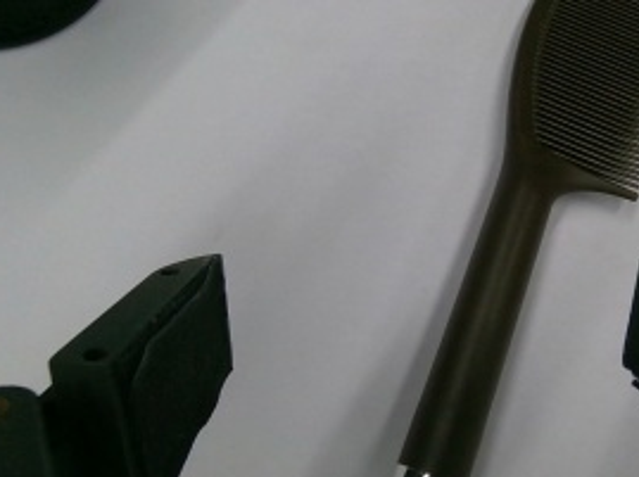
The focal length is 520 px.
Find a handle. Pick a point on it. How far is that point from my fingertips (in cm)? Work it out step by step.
Where the fingertips would meet: pixel (442, 294), depth ≈ 11.2 cm
Handle: pixel (454, 406), depth ≈ 13.3 cm
Ahead = object depth - fingertip depth = 13.3 - 11.2 = 2.1 cm
Right of the fingertips ≈ 0.5 cm
Down from the fingertips ≈ 3.0 cm
Distance = √(ahead² + right² + down²) = √(2.1² + 0.5² + 3.0²) = 3.7 cm
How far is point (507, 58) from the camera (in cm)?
19.1
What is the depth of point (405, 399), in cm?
15.3
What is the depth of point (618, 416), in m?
0.155
